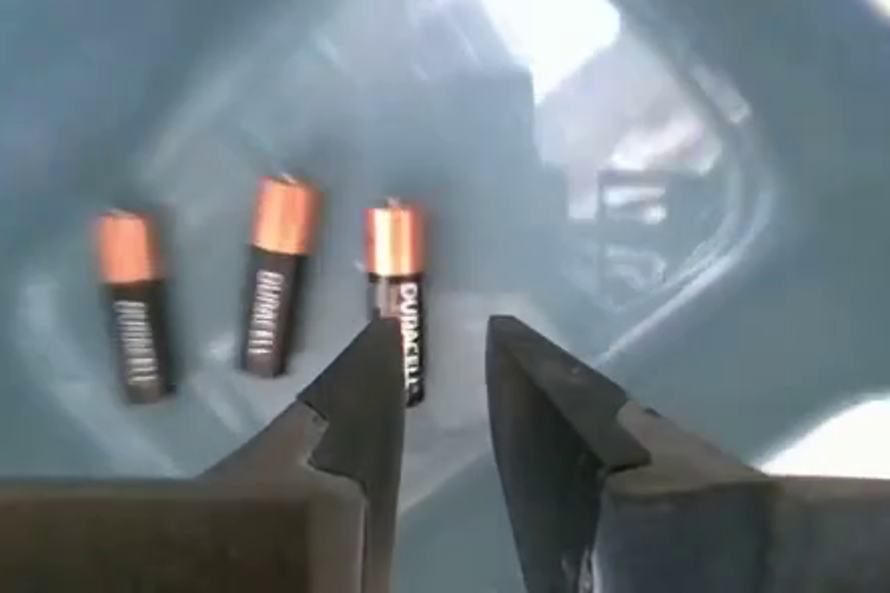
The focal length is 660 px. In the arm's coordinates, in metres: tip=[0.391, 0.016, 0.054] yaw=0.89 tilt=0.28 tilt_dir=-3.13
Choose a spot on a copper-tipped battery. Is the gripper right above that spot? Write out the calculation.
Copper-tipped battery: at (393, 223)
Spot straight below the gripper: (460, 280)
Error right in the picture ≈ -0.015 m
Error up in the picture ≈ 0.016 m
Picture right, in the arm's axes = (cos(yaw), sin(yaw)) = (cos(0.89), sin(0.89)) = (0.629, 0.777)
Picture up, in the arm's axes = (-sin(yaw), cos(yaw)) = (-0.777, 0.629)
Move = error right × picture right + error up × picture up = -0.015 × (0.629, 0.777) + 0.016 × (-0.777, 0.629) = (-0.022, -0.002) m
Goal = tip + move = (0.391, 0.016) + (-0.022, -0.002) = (0.369, 0.014) m
Length of the move = √((-0.022)² + (-0.002)²) = 0.022 m
Lined up (within 0.02 m)? 0.022 ≥ 0.02, so no
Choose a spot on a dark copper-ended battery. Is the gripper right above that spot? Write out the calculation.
Dark copper-ended battery: at (125, 231)
Spot straight below the gripper: (460, 280)
Error right in the picture ≈ -0.083 m
Error up in the picture ≈ 0.013 m
Picture right, in the arm's axes = (cos(yaw), sin(yaw)) = (cos(0.89), sin(0.89)) = (0.629, 0.777)
Picture up, in the arm's axes = (-sin(yaw), cos(yaw)) = (-0.777, 0.629)
Move = error right × picture right + error up × picture up = -0.083 × (0.629, 0.777) + 0.013 × (-0.777, 0.629) = (-0.062, -0.056) m
Goal = tip + move = (0.391, 0.016) + (-0.062, -0.056) = (0.329, -0.040) m
Length of the move = √((-0.062)² + (-0.056)²) = 0.084 m
Lined up (within 0.02 m)? 0.084 ≥ 0.02, so no
